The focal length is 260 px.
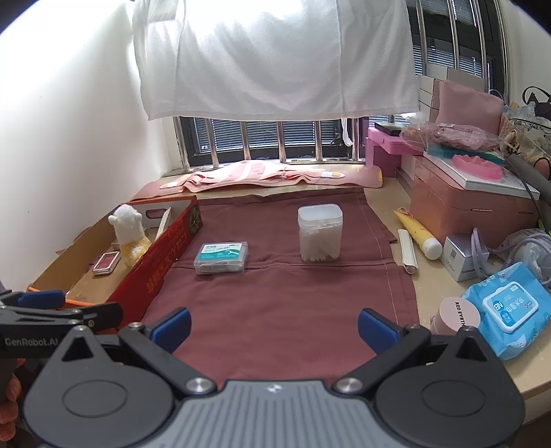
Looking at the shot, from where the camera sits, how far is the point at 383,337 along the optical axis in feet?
0.330

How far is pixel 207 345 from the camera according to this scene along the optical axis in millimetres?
293

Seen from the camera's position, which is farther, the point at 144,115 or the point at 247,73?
the point at 144,115

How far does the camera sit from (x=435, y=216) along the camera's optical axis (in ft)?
1.285

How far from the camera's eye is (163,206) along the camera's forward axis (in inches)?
21.26

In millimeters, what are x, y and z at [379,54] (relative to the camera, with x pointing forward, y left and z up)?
(585, -324, 610)

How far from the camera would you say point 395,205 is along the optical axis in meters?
0.565

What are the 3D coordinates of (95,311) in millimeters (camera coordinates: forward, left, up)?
(144, 126, -43)

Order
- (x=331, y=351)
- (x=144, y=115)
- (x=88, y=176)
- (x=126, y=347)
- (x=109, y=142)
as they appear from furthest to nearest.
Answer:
(x=144, y=115) > (x=109, y=142) > (x=88, y=176) > (x=331, y=351) > (x=126, y=347)

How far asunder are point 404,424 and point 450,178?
44.7 cm

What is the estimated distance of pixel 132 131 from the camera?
78.6 cm

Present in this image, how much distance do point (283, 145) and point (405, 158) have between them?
43.3cm

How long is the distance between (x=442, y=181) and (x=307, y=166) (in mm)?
557

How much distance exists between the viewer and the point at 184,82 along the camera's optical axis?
70.7 centimetres

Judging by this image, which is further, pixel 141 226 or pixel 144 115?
pixel 144 115

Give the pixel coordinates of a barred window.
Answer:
(269, 138)

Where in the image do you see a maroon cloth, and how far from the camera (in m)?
[276, 303], 0.343 m

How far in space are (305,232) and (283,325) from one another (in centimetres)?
14.4

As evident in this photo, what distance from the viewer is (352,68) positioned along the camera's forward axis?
2.087ft
